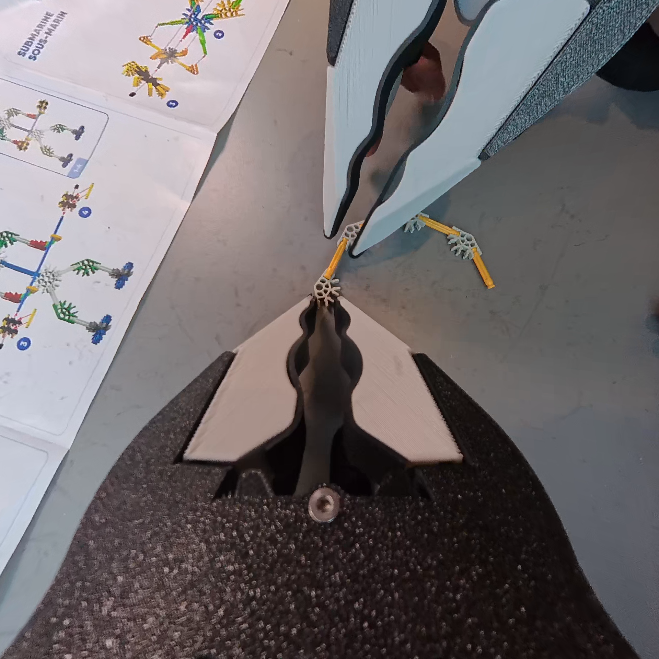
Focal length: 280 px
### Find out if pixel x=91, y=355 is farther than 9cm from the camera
Yes

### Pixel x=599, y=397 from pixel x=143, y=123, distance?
30.9cm

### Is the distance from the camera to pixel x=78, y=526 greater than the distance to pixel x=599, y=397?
No

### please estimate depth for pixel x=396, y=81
12.9cm

